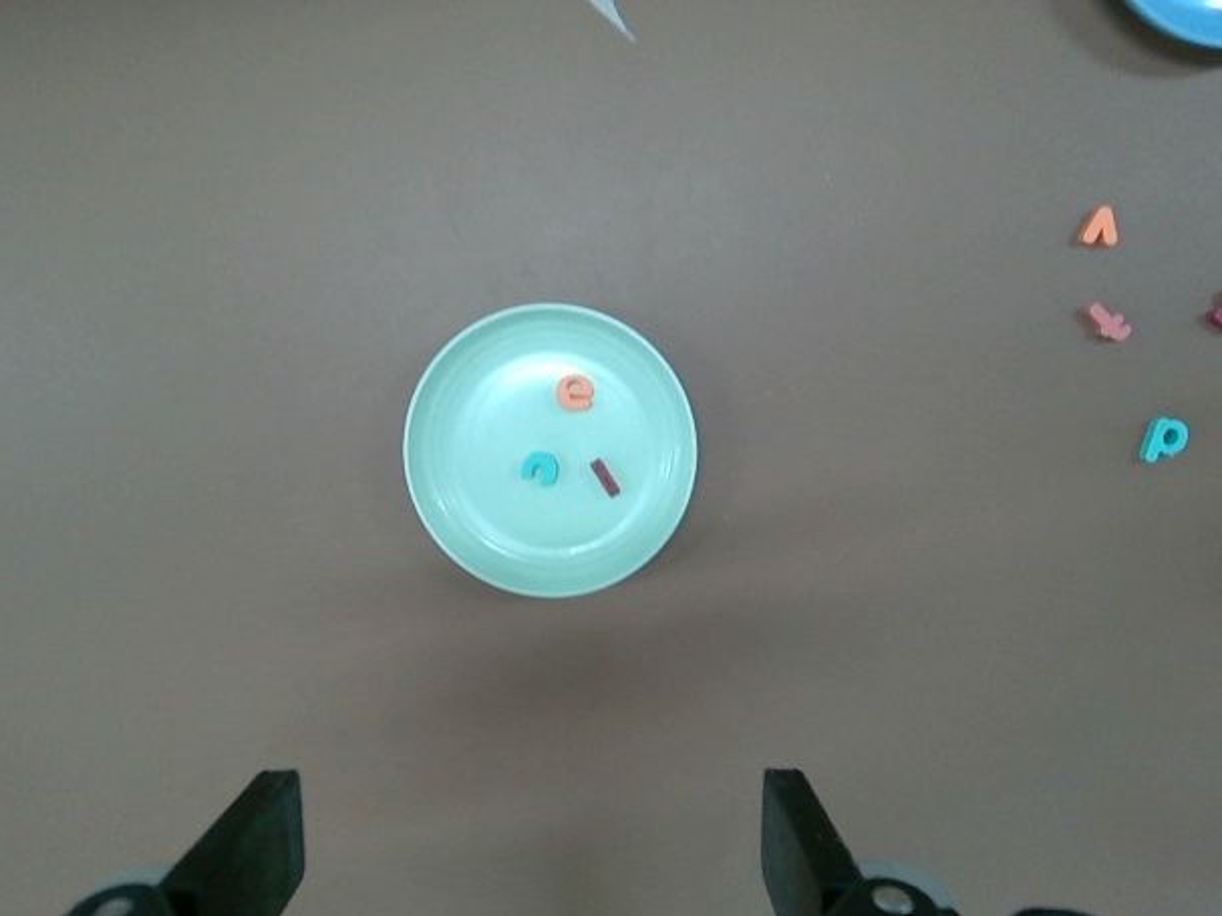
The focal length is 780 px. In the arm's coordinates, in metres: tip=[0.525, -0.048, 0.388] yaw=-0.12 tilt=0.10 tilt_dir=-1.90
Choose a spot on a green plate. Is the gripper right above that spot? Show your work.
Green plate: pixel (490, 427)
Going straight down, the gripper lands at: (581, 478)
Offset right in the picture ≈ -0.063 m
Offset up in the picture ≈ 0.036 m
Picture right, in the arm's axes = (cos(yaw), sin(yaw)) = (cos(-0.12), sin(-0.12)) = (0.993, -0.120)
Picture up, in the arm's axes = (-sin(yaw), cos(yaw)) = (0.120, 0.993)
Move = offset right × picture right + offset up × picture up = -0.063 × (0.993, -0.120) + 0.036 × (0.120, 0.993) = (-0.058, 0.043) m
New position = tip + move = (0.525, -0.048) + (-0.058, 0.043) = (0.467, -0.005) m
Length of the move = √((-0.058)² + 0.043²) = 0.072 m
Lined up (within 0.02 m)? 0.072 ≥ 0.02, so no
